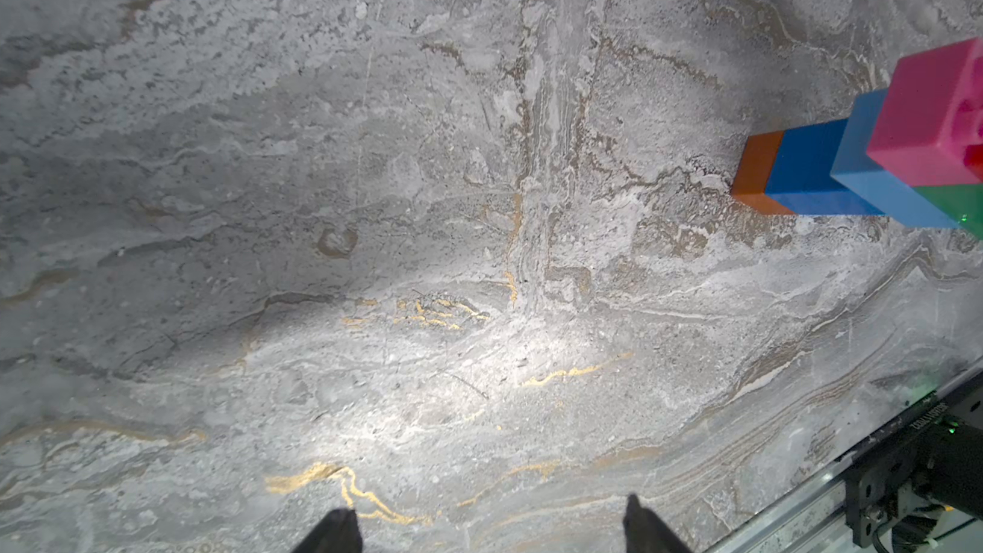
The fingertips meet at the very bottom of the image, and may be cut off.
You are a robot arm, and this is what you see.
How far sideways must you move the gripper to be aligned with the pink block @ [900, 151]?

right: 13.5cm

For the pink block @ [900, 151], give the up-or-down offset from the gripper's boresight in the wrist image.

up: 7.0cm

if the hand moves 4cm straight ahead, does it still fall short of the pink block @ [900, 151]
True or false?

true

